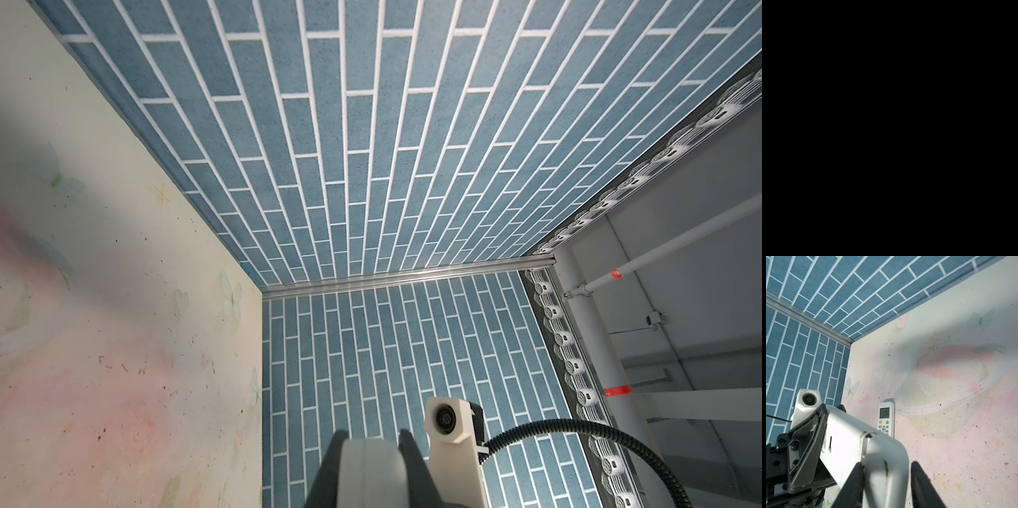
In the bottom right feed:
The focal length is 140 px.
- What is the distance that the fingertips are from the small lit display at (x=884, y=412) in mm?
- 304 mm
